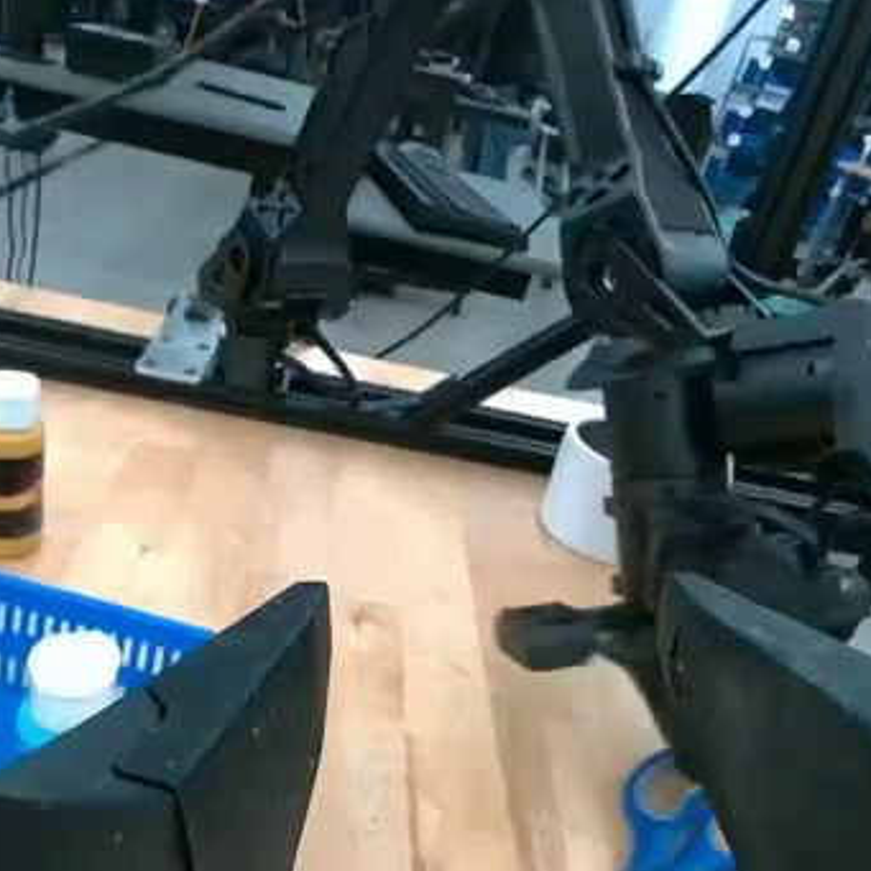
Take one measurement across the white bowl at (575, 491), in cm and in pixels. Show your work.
Real size: about 9.3 cm
Edges: (571, 426), (580, 556)
Size in the image = sqrt((580 - 571)^2 + (556 - 426)^2) = 130 px
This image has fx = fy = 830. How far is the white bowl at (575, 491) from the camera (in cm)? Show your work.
Depth = focal length * real size / size in the image = 830 * 9.3 / 130 = 59.4 cm
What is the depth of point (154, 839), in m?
0.054
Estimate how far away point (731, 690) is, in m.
0.087
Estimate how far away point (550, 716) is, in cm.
44.0
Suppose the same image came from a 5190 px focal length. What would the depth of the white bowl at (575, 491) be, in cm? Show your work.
Depth = focal length * real size / size in the image = 5190 * 9.3 / 130 = 371.3 cm
